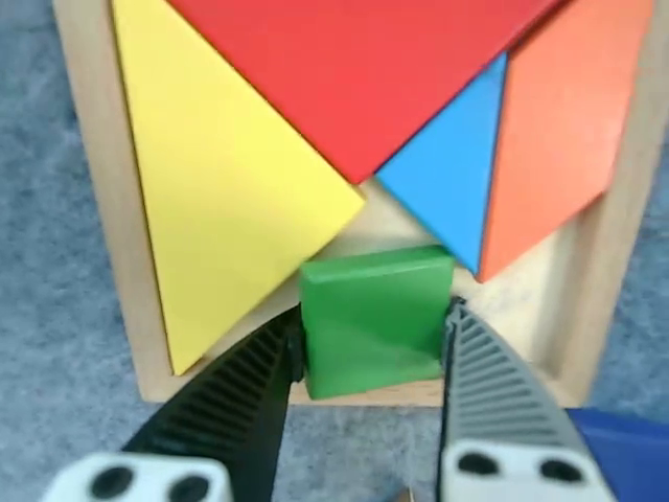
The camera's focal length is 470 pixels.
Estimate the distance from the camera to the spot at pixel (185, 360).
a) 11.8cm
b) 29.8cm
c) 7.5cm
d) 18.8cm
a)
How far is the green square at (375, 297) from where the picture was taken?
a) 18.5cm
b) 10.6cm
b)
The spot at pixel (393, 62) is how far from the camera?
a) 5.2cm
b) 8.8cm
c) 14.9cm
b)
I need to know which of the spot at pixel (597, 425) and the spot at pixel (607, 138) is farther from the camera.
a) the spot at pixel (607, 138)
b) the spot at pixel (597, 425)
b)
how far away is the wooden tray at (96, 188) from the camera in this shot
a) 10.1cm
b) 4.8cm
a)
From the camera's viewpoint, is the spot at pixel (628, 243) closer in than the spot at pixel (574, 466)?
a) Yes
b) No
b)
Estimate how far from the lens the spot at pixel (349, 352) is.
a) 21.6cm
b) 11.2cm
b)
